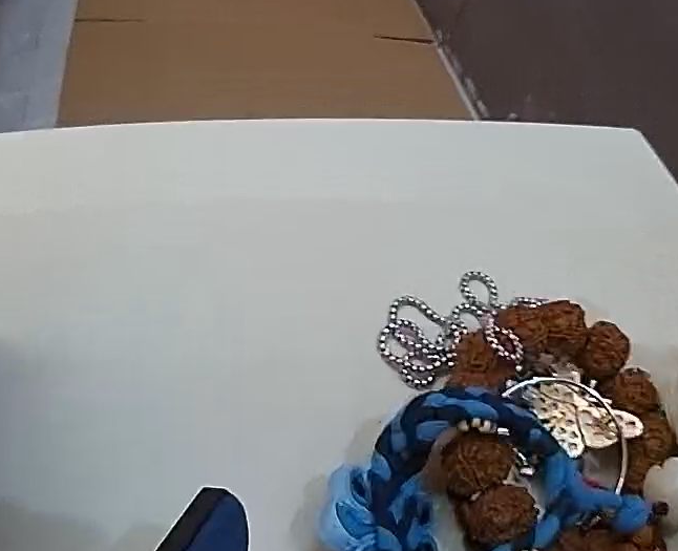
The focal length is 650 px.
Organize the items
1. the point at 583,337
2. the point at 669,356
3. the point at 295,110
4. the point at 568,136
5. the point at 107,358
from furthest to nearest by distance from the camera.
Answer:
the point at 295,110
the point at 568,136
the point at 669,356
the point at 583,337
the point at 107,358

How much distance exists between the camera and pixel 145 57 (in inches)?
37.14

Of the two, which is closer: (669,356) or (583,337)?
(583,337)

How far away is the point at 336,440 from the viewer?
0.181 m

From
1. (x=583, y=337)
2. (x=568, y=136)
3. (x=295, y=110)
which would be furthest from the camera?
(x=295, y=110)

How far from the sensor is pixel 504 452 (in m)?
0.164

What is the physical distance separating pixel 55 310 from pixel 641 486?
187 mm

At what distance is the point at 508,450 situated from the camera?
0.165 metres

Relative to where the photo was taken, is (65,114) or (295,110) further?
(295,110)

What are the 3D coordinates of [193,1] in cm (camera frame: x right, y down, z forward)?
(-27.6, -48.4, 106.5)

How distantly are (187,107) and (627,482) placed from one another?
0.842 meters

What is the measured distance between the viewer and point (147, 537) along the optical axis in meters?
0.150

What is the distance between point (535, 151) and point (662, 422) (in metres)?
0.148

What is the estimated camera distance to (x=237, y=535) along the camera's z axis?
10.6cm

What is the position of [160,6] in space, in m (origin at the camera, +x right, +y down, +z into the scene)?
(-0.327, -0.462, 1.031)

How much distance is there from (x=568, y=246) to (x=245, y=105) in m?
0.753

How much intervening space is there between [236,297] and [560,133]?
0.193 metres

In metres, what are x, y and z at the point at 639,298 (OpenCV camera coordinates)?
(0.126, 0.009, 0.251)

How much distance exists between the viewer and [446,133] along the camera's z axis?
11.03 inches

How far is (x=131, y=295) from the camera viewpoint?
19.0 cm

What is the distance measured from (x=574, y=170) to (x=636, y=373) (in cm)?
12.5

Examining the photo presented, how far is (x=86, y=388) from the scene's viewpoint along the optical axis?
0.169 m
